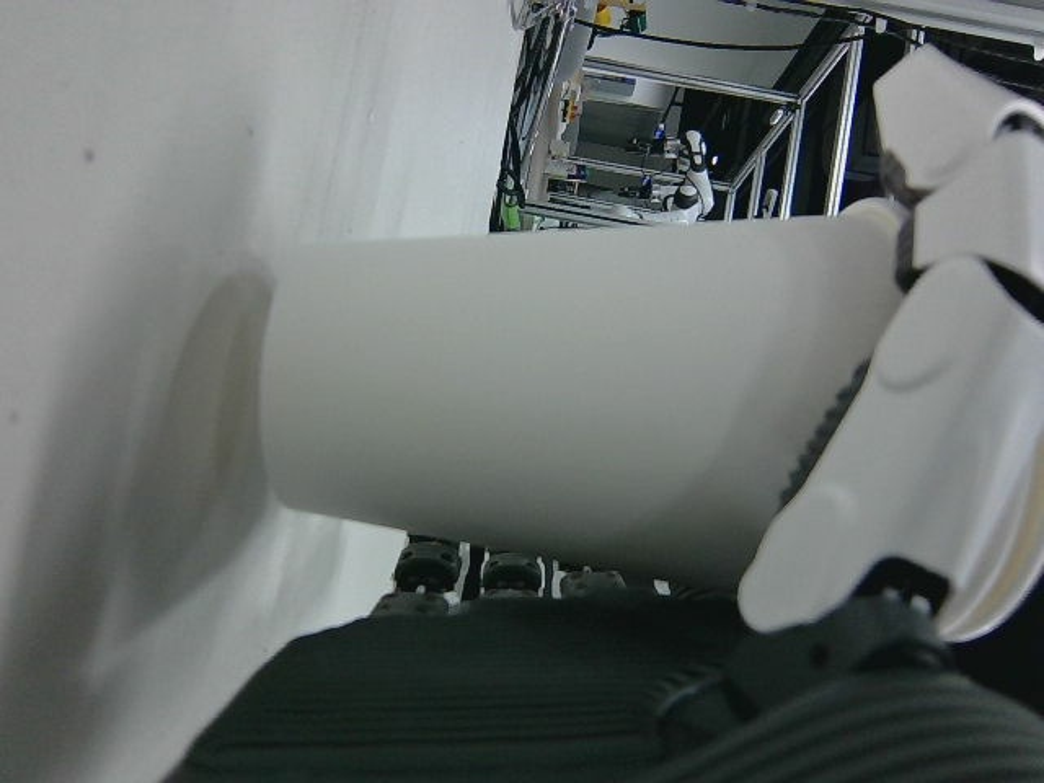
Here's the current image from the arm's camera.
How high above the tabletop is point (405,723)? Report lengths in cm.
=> 5.4
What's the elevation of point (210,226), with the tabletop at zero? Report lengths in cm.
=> 0.0
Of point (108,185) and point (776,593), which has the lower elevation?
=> point (108,185)
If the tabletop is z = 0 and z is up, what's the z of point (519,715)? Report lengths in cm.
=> 6.6
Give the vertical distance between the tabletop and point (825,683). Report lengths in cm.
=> 9.3
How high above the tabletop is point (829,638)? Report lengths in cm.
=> 9.4
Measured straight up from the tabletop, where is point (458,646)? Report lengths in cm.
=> 5.8
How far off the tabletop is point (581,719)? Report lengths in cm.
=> 7.2
